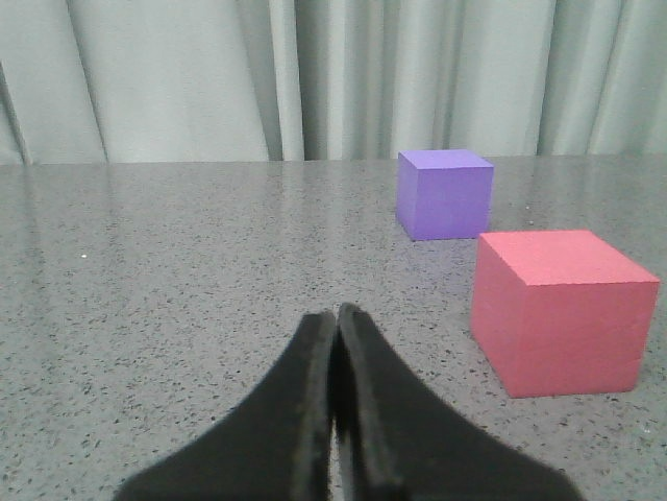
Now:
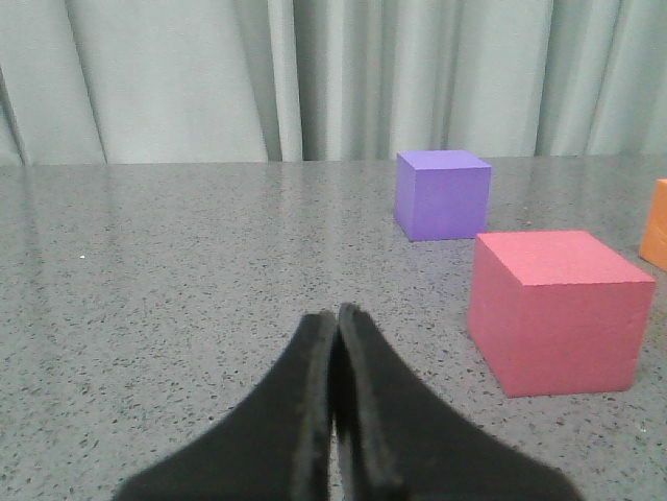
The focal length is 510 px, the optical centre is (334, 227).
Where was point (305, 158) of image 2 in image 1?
[307, 157]
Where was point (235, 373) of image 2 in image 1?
[236, 373]
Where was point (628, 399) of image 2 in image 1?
[632, 399]
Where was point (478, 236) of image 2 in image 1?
[481, 235]
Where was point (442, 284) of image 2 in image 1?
[444, 284]
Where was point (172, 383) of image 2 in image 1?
[174, 383]
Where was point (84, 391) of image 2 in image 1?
[86, 391]
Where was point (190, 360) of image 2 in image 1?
[191, 360]
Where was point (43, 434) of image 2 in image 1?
[44, 434]
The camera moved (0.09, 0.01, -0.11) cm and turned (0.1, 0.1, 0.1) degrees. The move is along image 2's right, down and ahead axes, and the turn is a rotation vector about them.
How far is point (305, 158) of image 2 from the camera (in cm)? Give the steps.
In image 1: (307, 157)
Lens distortion: small
Without the rotation = (307, 157) rotated by (-0.1, -0.1, -0.1) degrees = (306, 158)
Parallax in x = 306 - 305 = 1 px, too small to triangulate
Estimated depth ≈ 68.9 cm
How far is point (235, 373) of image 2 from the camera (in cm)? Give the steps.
In image 1: (236, 373)
Lens distortion: small
Without the rotation = (236, 373) rotated by (-0.1, -0.1, -0.1) degrees = (235, 374)
Parallax in y = 374 - 373 = 1 px, too small to triangulate
Estimated depth ≈ 25.5 cm
